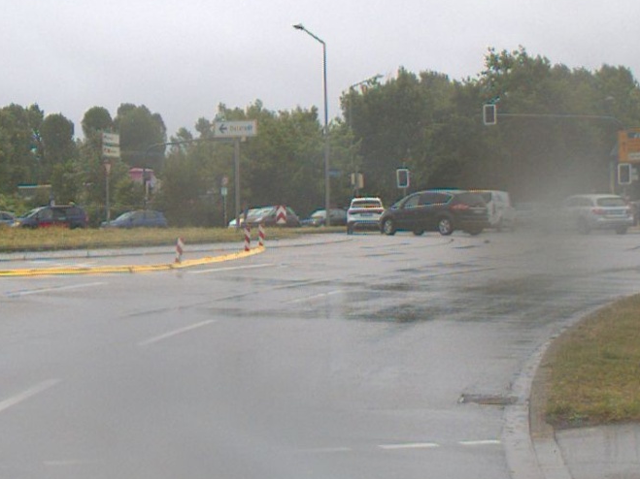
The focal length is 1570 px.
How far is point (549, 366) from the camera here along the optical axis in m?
13.3

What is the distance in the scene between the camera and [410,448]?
9.68 meters

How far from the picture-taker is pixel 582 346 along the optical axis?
1470cm

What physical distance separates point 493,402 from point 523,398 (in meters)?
0.39

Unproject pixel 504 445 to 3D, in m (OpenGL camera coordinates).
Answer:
(1.14, -1.23, -10.09)

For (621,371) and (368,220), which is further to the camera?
(368,220)

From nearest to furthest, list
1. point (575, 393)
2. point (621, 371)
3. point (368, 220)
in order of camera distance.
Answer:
point (575, 393)
point (621, 371)
point (368, 220)

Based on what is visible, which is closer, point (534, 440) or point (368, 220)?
point (534, 440)

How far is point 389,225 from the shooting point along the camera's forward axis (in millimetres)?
61477

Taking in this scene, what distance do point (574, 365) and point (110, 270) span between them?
53.2ft

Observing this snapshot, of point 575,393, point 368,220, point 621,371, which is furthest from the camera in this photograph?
point 368,220

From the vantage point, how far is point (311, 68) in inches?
1800

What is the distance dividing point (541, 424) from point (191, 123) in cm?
3521

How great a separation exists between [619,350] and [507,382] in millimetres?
1497

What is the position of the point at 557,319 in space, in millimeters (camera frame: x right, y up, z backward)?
(2233, -714, -15214)

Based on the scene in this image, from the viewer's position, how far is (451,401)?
39.7ft

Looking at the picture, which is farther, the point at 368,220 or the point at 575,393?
the point at 368,220

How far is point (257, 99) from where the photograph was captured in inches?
1782

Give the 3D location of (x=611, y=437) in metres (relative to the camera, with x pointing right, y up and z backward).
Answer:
(1.86, -1.22, -10.41)

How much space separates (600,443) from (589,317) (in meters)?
7.48

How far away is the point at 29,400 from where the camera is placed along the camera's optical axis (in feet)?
37.9

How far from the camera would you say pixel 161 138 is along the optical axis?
45241 millimetres

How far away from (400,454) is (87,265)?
2142 centimetres
